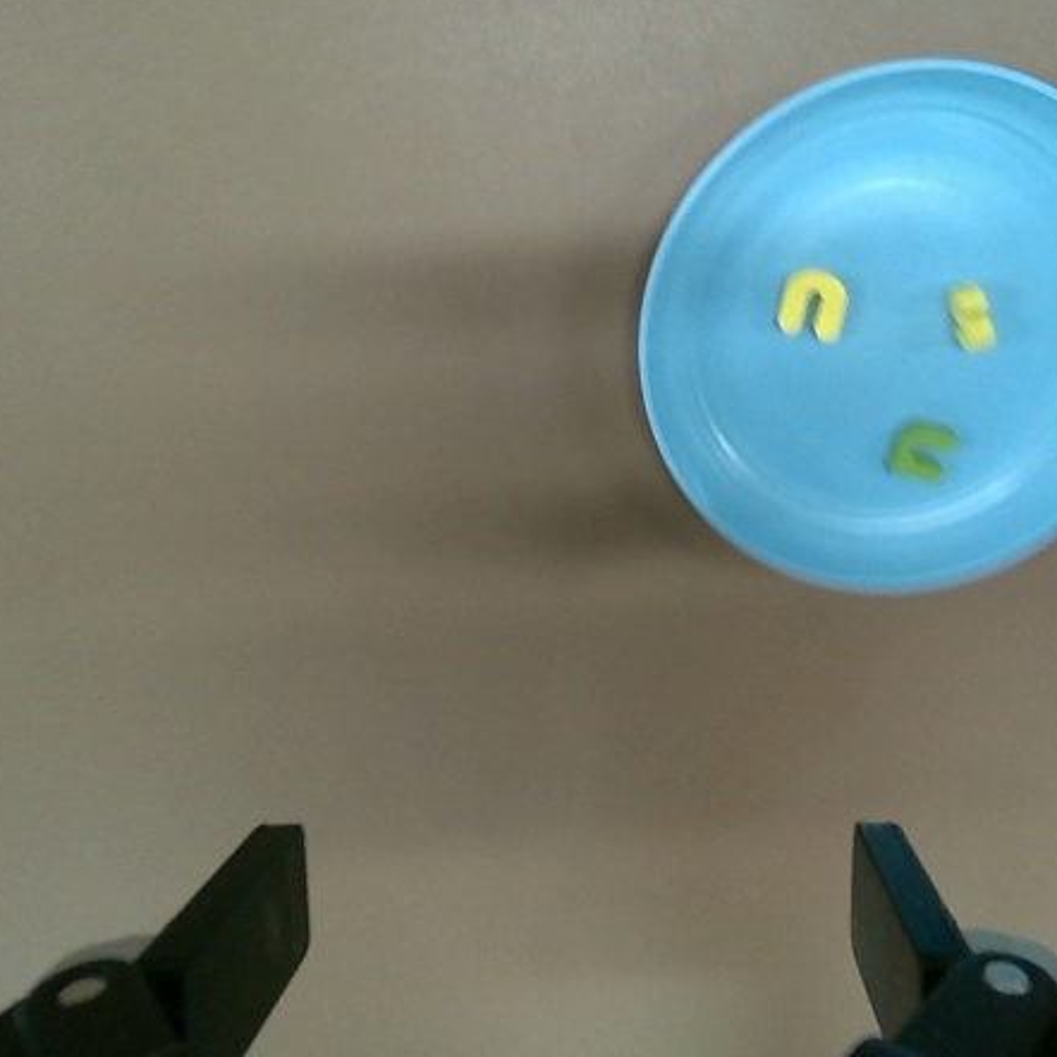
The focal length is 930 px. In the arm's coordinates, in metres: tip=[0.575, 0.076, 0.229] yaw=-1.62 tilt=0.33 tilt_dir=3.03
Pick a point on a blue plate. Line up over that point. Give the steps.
Blue plate: at (912, 321)
Spot straight below the gripper: (625, 422)
Offset right in the picture ≈ 0.110 m
Offset up in the picture ≈ 0.040 m
Picture right, in the arm's axes = (cos(yaw), sin(yaw)) = (cos(-1.62), sin(-1.62)) = (-0.049, -0.999)
Picture up, in the arm's axes = (-sin(yaw), cos(yaw)) = (0.999, -0.049)
Move = offset right · picture right + offset up · picture up = 0.110 · (-0.049, -0.999) + 0.040 · (0.999, -0.049) = (0.035, -0.112) m
Goal = tip + move = (0.575, 0.076) + (0.035, -0.112) = (0.610, -0.036) m
Distance to move = √(0.035² + (-0.112)²) = 0.117 m
Lined up to begin with (within 0.02 m)? 0.117 ≥ 0.02, so no
